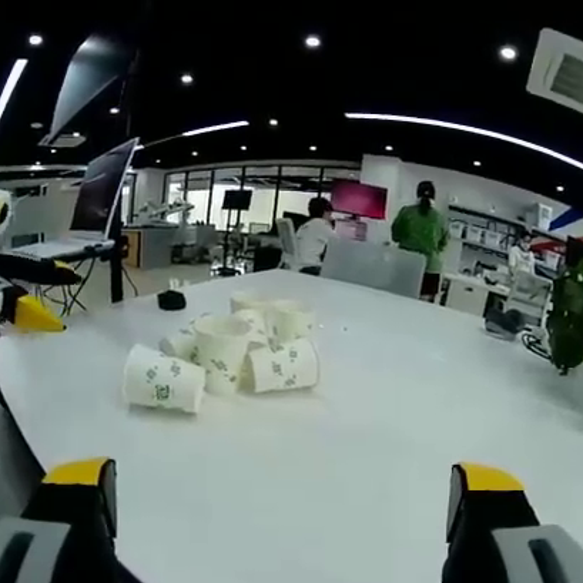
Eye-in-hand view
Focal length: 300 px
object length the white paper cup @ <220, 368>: 10.0 cm
